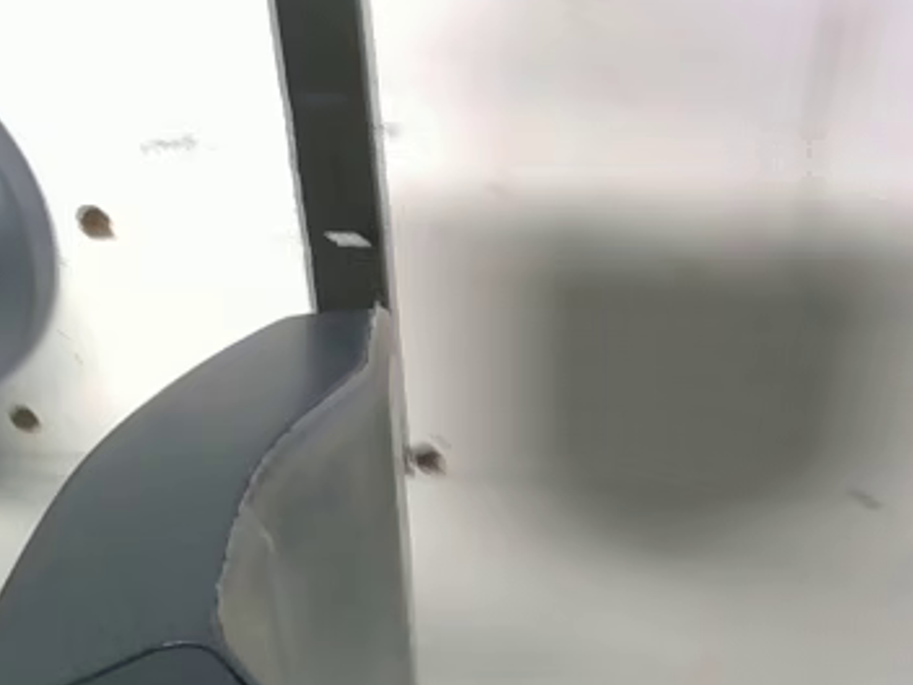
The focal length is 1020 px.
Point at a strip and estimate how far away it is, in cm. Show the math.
Pixel: (325, 131)
Edge pixels: (282, 85), (372, 74)
Size in pixels = sqrt((372 - 282)^2 + (85 - 74)^2) = 91 px
Real size: about 2.0 cm
Depth = focal length * real size / size in pixels = 1020 * 2.0 / 91 = 22.4 cm
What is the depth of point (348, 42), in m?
0.212
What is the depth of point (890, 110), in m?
0.201
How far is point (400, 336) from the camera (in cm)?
25.0
